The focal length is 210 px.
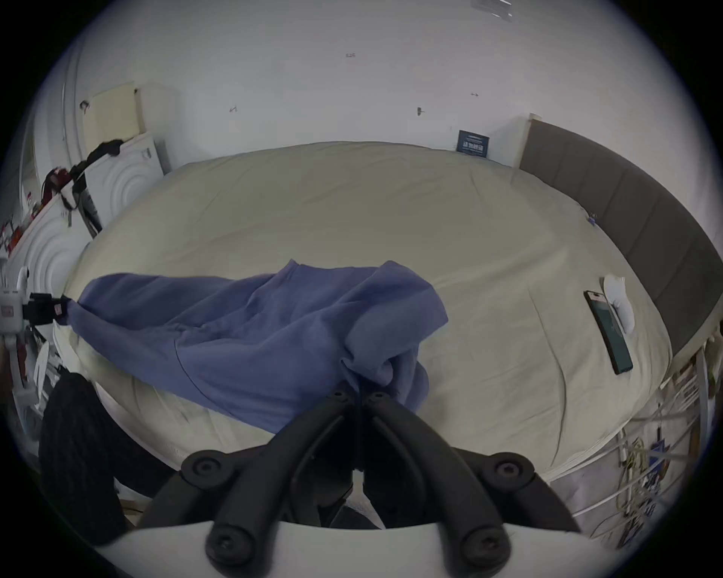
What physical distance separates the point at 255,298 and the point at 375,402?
0.148 m

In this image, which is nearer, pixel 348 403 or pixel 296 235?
pixel 348 403

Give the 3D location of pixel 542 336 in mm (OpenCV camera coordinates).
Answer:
(222, 58, 198)

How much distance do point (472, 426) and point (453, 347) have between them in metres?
0.080

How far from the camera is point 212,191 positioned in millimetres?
463

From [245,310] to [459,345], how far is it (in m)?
0.208

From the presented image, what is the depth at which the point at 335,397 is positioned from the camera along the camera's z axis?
0.279ft

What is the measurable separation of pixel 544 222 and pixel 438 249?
35.6 centimetres

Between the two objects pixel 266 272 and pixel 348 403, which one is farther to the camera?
pixel 266 272

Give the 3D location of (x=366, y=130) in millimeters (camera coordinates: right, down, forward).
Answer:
(22, -790, 876)

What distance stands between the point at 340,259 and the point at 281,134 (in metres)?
1.061

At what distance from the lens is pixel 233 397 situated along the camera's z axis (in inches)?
4.90

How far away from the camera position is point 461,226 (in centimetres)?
33.7

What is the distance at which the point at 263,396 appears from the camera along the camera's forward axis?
0.408ft

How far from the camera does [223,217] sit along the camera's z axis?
35.6cm

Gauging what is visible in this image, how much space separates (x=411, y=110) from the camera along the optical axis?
78.1cm

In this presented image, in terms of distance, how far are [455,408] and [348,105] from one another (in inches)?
46.52

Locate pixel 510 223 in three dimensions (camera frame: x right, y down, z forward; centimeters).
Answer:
(30.6, -13.6, 35.8)

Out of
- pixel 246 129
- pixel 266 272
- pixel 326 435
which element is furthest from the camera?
pixel 246 129

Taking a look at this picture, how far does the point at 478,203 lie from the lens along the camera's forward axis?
0.405 metres

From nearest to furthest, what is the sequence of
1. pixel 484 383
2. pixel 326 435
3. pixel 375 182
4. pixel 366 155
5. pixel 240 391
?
pixel 326 435 < pixel 240 391 < pixel 484 383 < pixel 375 182 < pixel 366 155

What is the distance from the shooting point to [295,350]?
0.130 meters

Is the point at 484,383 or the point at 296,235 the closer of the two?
the point at 484,383
